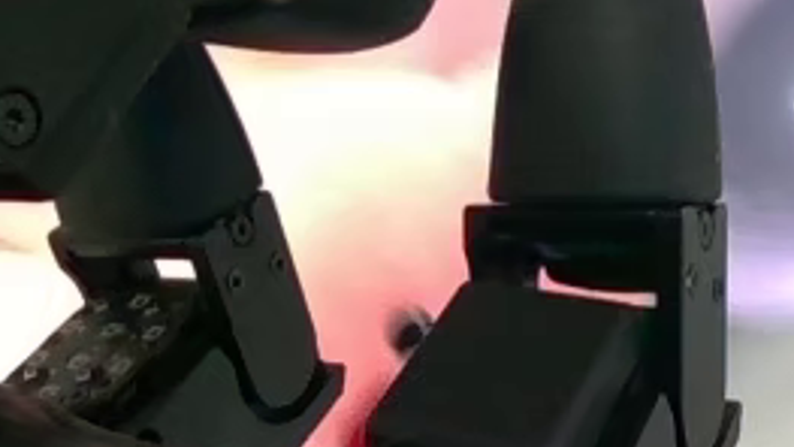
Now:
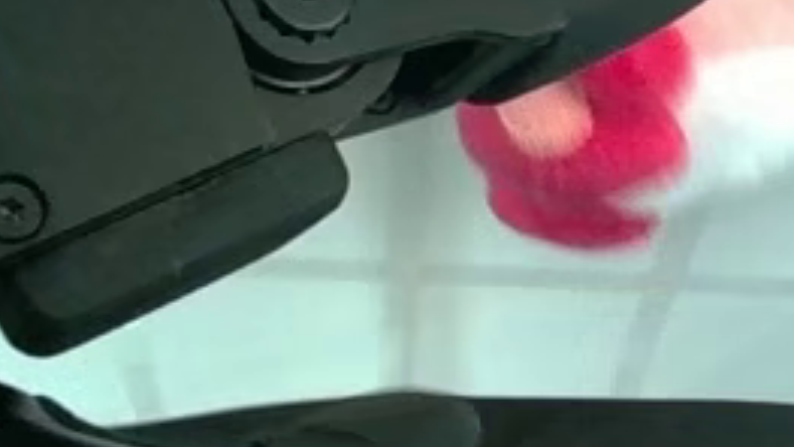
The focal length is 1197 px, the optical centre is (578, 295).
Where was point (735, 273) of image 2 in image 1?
out of view
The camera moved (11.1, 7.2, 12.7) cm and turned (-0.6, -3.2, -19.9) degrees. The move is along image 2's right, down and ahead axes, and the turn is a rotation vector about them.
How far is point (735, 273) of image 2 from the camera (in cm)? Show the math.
Same point in image 1: out of view, so can't triangulate
Depth by eye ≈ 39.7 cm
